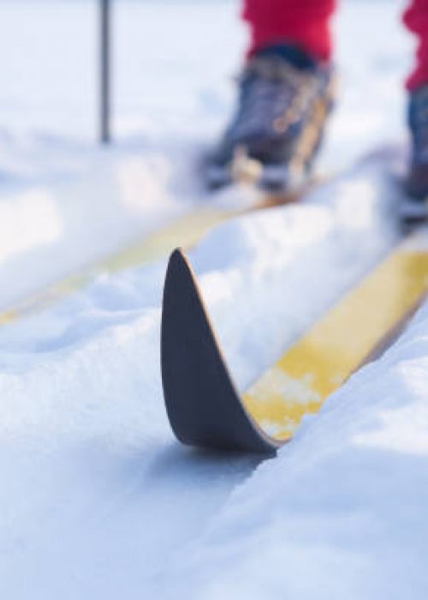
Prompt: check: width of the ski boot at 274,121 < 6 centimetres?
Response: no

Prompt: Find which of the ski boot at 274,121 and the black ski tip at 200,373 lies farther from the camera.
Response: the ski boot

